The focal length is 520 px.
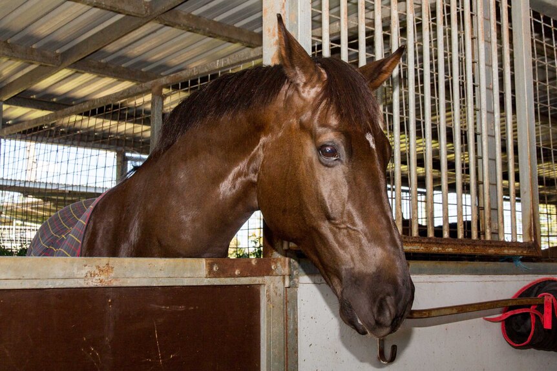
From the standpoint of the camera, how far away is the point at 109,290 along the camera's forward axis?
133 centimetres

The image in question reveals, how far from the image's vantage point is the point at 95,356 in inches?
49.9

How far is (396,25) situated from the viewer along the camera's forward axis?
2338mm

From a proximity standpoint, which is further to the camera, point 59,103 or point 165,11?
point 59,103

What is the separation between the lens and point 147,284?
1399 mm

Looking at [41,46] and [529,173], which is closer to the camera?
[529,173]

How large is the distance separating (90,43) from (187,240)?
472 cm

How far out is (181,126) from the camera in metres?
2.03

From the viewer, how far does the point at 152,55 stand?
656 centimetres

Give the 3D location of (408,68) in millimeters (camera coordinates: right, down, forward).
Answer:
(584, -527, 2318)

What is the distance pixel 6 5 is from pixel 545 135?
921cm

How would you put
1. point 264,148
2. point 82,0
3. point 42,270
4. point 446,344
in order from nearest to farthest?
1. point 42,270
2. point 264,148
3. point 446,344
4. point 82,0

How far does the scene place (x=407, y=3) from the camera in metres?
2.38

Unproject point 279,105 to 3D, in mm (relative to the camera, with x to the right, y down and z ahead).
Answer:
(3, -271, 1746)

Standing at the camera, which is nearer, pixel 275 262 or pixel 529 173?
pixel 275 262

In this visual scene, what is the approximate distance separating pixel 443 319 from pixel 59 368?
1628 millimetres

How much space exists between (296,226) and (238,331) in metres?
0.37

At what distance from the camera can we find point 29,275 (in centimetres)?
119

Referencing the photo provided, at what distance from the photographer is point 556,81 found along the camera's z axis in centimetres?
713

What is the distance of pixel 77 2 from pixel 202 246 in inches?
151

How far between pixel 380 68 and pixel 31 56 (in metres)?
5.45

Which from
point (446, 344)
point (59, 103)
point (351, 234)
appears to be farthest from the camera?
point (59, 103)

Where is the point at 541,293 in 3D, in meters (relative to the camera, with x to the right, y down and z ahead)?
(1.25, 0.51, 2.46)
